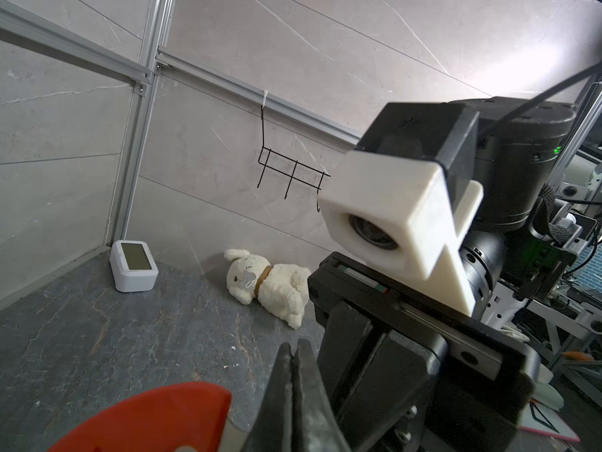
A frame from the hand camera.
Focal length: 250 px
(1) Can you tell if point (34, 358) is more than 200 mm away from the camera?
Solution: yes
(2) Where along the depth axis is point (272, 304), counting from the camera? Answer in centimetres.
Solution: approximately 66 cm
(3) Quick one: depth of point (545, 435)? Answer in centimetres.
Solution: approximately 68 cm
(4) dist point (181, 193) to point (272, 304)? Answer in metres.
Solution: approximately 0.38 m
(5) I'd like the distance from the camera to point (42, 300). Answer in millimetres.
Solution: approximately 461 mm
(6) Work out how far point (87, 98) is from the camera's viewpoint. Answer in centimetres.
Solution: approximately 47 cm
